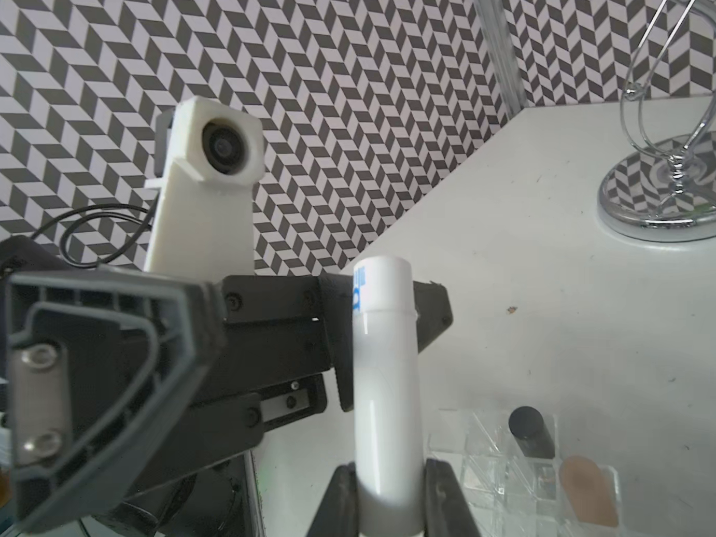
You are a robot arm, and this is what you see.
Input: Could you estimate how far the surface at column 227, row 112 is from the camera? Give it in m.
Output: Close to 0.160 m.
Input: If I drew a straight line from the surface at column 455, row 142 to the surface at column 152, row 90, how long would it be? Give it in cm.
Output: Straight line: 51.7 cm.
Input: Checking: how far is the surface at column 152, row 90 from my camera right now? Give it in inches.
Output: Its depth is about 18.9 in.
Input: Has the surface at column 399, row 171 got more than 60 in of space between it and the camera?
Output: no
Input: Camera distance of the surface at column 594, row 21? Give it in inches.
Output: Roughly 19.9 in from the viewpoint.
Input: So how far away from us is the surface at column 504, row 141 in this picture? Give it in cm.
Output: That's 61.6 cm.
